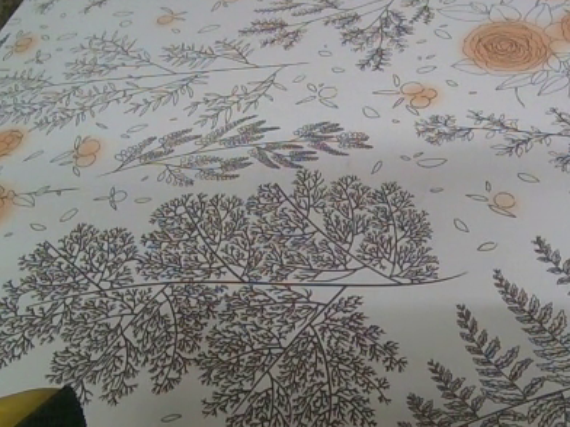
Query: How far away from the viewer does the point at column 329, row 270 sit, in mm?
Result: The depth is 193 mm.
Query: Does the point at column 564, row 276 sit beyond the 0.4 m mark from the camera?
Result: no
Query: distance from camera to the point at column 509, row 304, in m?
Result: Estimated at 0.171 m.
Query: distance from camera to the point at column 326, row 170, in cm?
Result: The point at column 326, row 170 sits about 22.2 cm away.
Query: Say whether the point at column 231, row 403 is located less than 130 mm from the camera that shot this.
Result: no
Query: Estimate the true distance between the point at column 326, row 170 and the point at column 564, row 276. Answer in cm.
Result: Around 9.6 cm.
